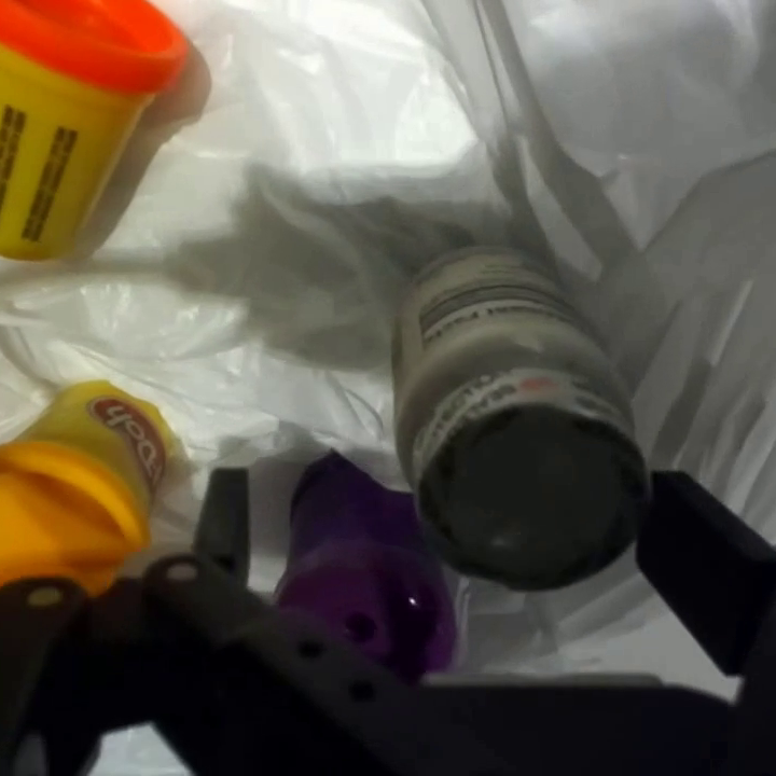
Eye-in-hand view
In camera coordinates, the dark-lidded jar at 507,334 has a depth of 150mm.
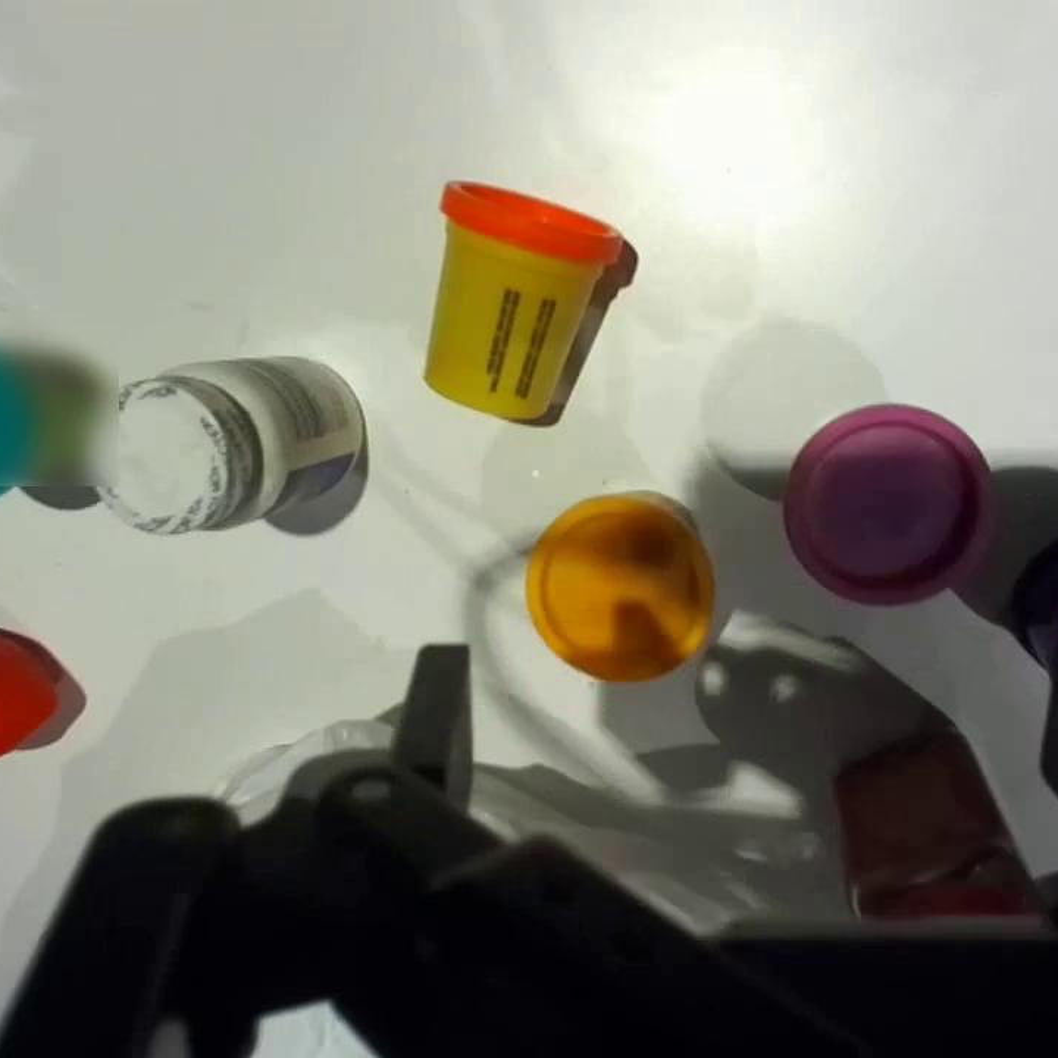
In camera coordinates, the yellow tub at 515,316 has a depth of 292mm.
